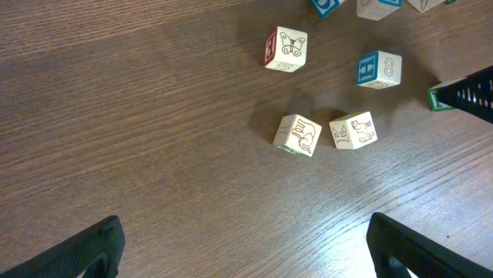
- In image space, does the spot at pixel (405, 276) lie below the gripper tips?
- yes
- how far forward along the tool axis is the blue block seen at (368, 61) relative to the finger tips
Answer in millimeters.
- 203 millimeters
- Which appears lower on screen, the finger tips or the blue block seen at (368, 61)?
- the finger tips
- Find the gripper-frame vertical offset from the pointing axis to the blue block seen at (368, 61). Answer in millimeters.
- up: 30 millimeters
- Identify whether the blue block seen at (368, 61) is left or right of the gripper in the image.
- right
